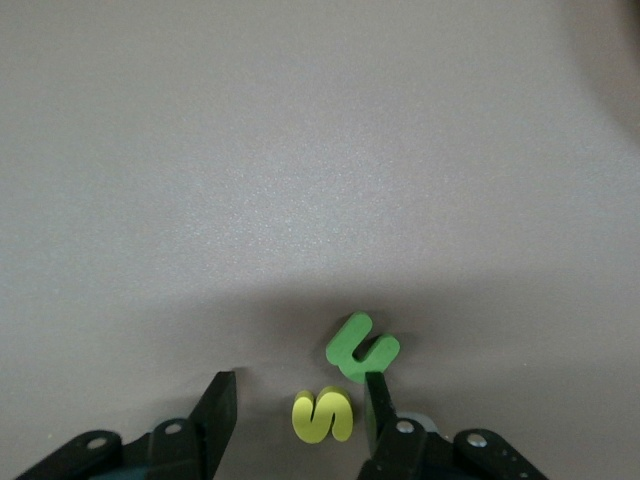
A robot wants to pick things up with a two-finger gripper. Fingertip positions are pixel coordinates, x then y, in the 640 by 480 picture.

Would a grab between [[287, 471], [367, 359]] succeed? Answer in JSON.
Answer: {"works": false, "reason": "blocked"}

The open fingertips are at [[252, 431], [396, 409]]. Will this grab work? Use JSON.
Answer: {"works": true}

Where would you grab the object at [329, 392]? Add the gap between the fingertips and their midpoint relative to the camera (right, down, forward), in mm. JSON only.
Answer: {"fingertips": [[277, 417], [369, 410]], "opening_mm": 38, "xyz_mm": [0, 70, 160]}

